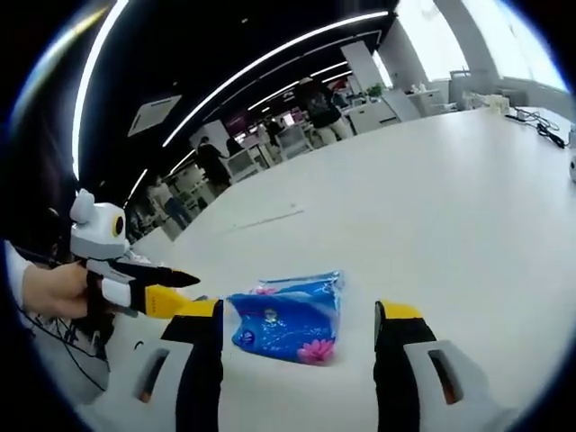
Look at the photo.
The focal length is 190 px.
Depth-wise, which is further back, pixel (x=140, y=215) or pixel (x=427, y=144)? pixel (x=140, y=215)
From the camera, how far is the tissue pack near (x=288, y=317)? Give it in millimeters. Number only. 188
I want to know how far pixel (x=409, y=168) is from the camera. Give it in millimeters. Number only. 358
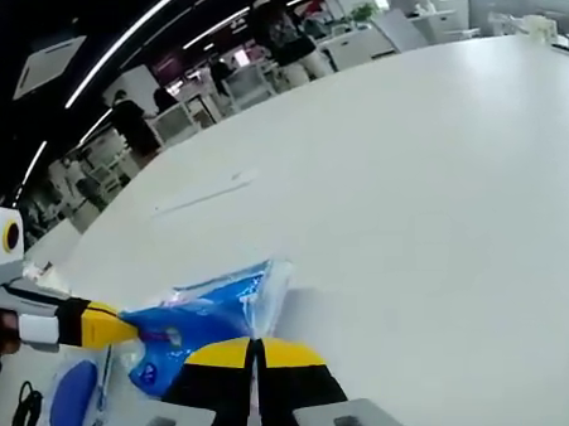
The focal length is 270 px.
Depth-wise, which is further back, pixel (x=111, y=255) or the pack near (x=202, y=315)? pixel (x=111, y=255)
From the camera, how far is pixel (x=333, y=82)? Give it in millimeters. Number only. 684
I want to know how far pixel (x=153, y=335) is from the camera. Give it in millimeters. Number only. 174
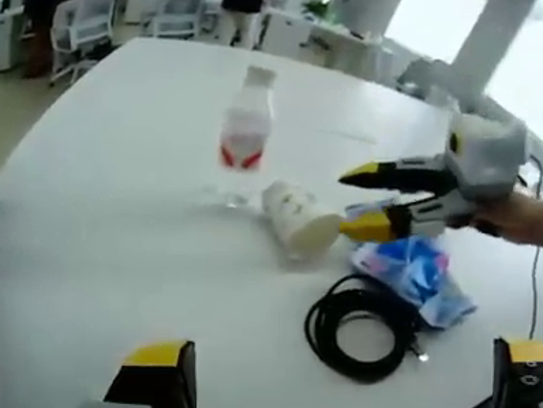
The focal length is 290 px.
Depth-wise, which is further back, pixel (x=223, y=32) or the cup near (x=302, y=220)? pixel (x=223, y=32)
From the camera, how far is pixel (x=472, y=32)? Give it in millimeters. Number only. 2159
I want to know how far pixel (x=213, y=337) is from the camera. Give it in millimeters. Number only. 239
